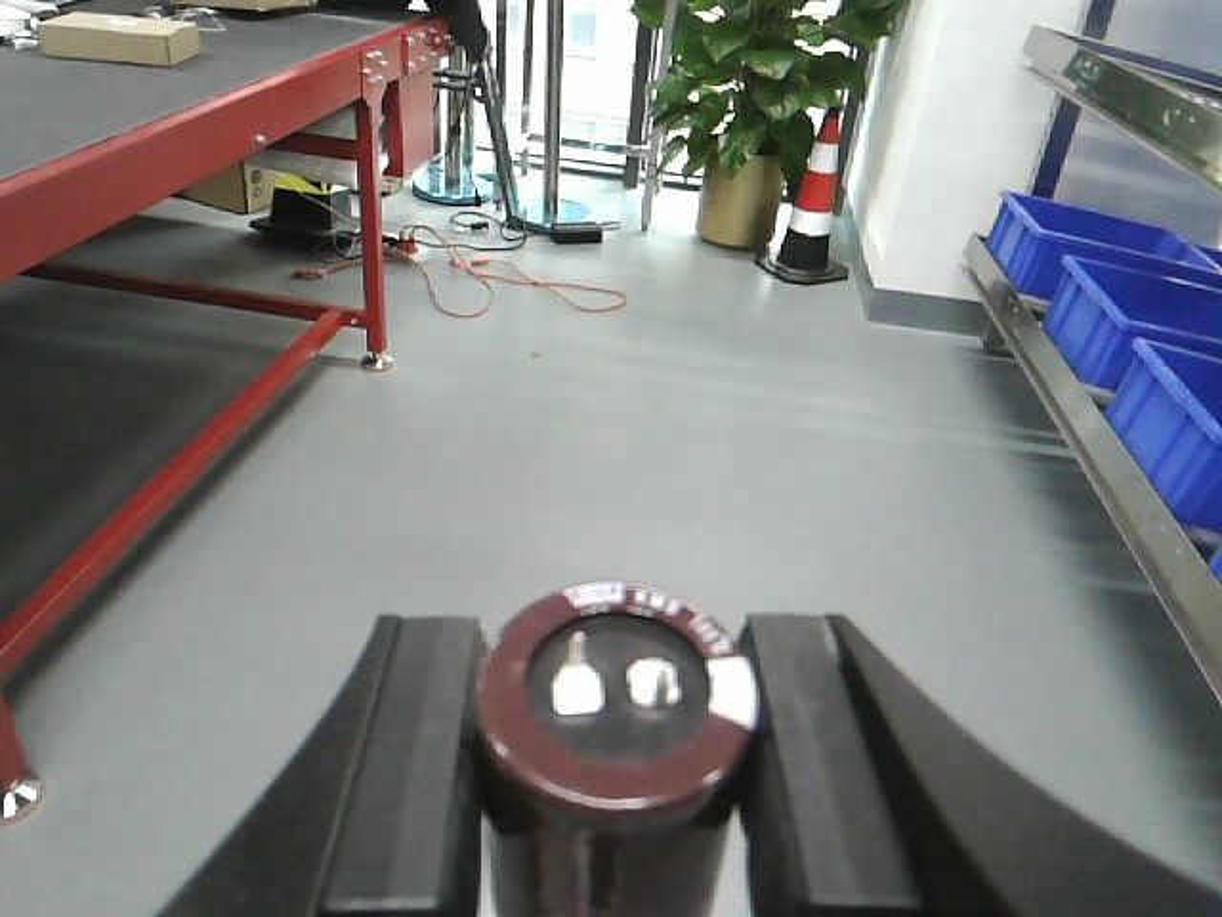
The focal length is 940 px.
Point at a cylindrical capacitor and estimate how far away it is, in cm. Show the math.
Pixel: (617, 696)
Edge pixels: (487, 749), (743, 749)
Apparent span = 743 − 487 = 256 px
Real span ≈ 2.6 cm
Depth = focal length × real span ÷ apparent span = 940 × 2.6 ÷ 256 = 9.5 cm
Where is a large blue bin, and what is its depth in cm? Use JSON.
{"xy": [1104, 306], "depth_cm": 182.6}
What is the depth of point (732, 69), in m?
3.078
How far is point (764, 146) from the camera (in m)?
3.201
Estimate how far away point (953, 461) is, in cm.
221.5
